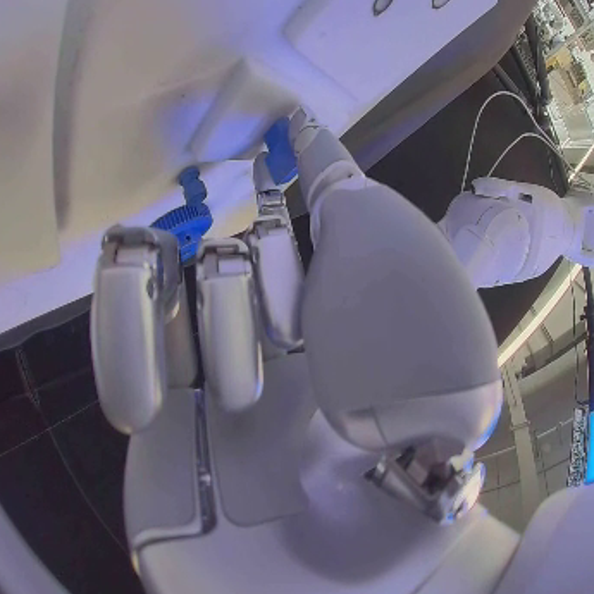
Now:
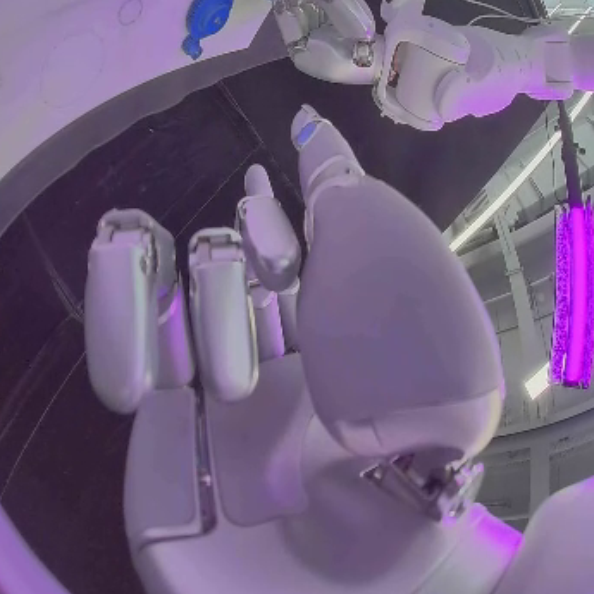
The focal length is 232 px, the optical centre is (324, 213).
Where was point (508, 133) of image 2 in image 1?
[524, 294]
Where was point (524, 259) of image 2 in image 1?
[531, 411]
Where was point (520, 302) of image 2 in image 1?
[524, 455]
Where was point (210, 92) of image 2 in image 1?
hidden
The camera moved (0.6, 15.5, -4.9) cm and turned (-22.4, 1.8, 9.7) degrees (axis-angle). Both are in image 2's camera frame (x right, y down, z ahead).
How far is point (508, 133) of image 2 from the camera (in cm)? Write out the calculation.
In image 1: (524, 294)
Lens distortion: too large to triangulate
Depth by eye ≈ 109.9 cm
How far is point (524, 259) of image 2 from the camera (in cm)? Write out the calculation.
In image 1: (531, 411)
Lens distortion: too large to triangulate
Depth by eye ≈ 225.7 cm
